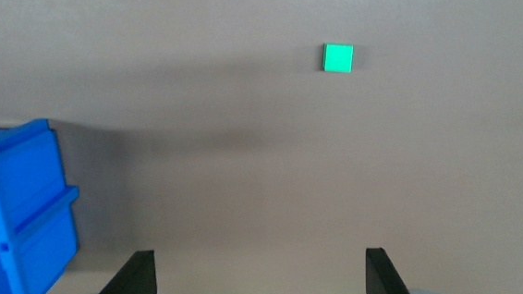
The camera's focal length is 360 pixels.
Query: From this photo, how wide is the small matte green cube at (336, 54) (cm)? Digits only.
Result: 3.7
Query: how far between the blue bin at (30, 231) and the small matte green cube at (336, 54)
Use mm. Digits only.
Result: 479
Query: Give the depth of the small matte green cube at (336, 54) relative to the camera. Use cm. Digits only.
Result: 48.1
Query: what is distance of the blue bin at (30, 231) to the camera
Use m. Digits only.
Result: 0.481
